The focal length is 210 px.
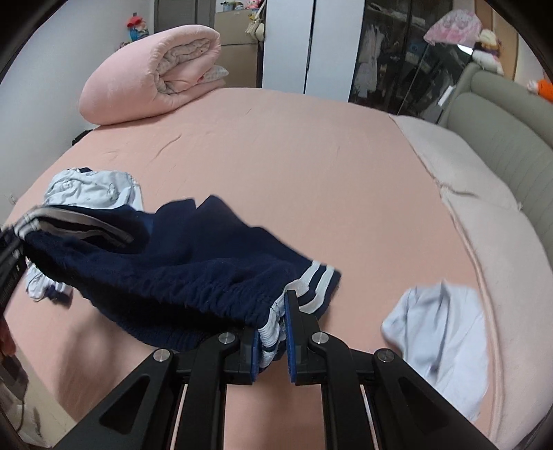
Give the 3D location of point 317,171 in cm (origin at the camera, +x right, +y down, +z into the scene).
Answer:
(8.6, -13.9, 41.9)

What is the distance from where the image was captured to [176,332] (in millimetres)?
128

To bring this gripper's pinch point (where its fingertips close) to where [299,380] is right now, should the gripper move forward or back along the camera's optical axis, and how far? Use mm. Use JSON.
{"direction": "back", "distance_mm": 67}

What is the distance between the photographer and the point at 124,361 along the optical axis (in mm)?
168

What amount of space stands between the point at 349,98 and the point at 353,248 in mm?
1697

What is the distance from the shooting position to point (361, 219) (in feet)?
1.102

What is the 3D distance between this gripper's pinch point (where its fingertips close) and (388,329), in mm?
161

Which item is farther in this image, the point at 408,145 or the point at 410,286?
the point at 408,145

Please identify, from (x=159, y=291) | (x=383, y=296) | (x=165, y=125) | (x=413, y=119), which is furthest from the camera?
(x=413, y=119)

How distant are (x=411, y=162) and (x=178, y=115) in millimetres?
830

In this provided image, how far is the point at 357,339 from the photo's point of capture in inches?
8.37

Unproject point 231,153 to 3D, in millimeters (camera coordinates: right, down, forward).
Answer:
(-100, -194, 450)

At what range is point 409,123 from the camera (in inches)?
27.35

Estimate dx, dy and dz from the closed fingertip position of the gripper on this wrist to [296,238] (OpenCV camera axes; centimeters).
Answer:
(2.8, -3.7, 17.3)

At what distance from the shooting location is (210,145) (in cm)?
47.8

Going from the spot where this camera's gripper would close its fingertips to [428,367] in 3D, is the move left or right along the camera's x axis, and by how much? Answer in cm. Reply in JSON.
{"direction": "right", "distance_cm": 14.3}

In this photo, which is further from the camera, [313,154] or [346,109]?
[346,109]

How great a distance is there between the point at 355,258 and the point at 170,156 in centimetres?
46.4

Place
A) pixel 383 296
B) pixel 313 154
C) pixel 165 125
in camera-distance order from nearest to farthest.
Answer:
pixel 383 296 → pixel 313 154 → pixel 165 125

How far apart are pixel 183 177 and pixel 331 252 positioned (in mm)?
316

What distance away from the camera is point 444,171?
44.3cm

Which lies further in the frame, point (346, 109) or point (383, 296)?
point (346, 109)

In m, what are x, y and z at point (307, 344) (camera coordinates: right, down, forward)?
(0.012, 0.041, 0.076)

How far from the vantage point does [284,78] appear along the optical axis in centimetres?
138.7

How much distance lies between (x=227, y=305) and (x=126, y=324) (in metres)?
0.111

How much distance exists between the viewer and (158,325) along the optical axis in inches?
5.18

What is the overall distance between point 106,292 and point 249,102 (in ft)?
2.834
